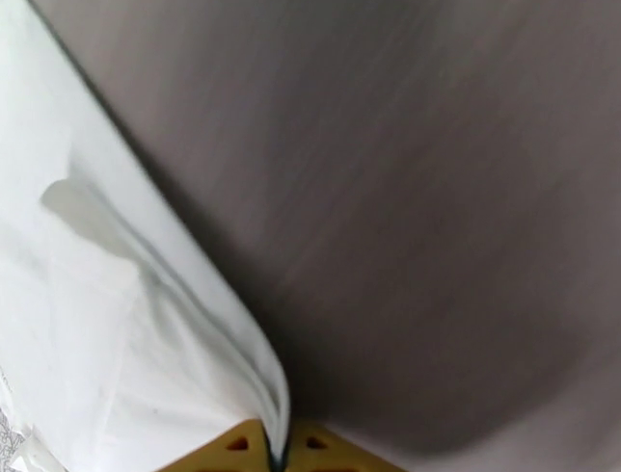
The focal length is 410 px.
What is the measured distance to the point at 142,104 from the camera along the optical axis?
9.5 centimetres

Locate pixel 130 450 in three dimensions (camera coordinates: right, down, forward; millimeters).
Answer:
(-88, 107, 166)

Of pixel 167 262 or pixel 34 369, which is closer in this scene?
pixel 167 262

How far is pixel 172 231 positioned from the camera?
0.099m

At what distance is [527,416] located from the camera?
67 mm

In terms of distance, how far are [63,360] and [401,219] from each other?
0.198m

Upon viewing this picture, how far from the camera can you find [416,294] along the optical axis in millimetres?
73

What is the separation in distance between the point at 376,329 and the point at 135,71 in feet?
0.284

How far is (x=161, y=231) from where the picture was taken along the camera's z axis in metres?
0.102

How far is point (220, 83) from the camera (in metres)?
0.081

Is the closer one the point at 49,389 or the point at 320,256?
the point at 320,256

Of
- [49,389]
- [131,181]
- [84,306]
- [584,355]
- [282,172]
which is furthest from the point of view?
[49,389]

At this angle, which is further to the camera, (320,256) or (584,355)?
(320,256)

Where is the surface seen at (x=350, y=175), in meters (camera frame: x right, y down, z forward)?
(0.007, -0.011, 0.073)

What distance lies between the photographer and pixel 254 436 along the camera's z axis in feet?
0.259

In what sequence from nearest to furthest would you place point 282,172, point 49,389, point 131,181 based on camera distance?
point 282,172
point 131,181
point 49,389

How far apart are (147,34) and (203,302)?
71 millimetres

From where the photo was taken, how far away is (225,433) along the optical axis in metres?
0.079

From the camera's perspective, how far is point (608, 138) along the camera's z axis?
0.154 ft

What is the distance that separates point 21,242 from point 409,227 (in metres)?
0.193

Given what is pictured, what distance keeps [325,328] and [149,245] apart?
0.054 metres

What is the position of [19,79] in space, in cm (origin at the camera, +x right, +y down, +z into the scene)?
(-12.5, -6.9, 13.1)

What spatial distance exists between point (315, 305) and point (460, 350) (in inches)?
1.26
